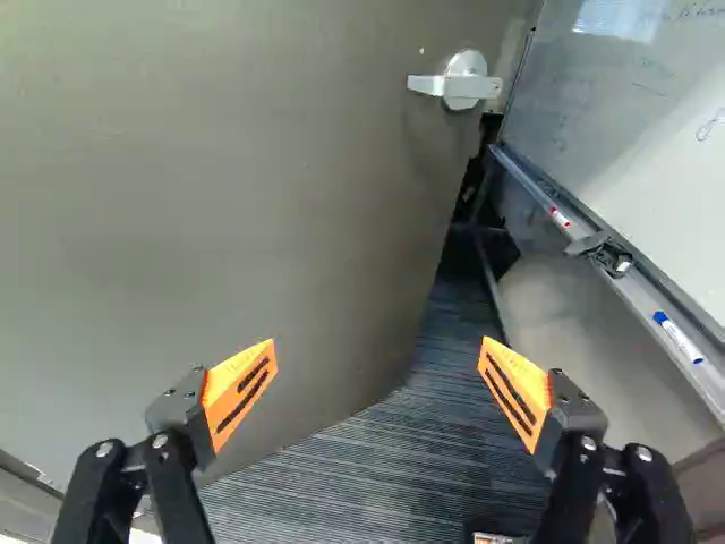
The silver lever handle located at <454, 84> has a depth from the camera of 38.4 centimeters.
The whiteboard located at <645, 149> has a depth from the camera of 66.5 centimeters.
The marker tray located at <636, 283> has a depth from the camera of 62.4 centimeters.
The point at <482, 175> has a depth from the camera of 220.8 centimeters.
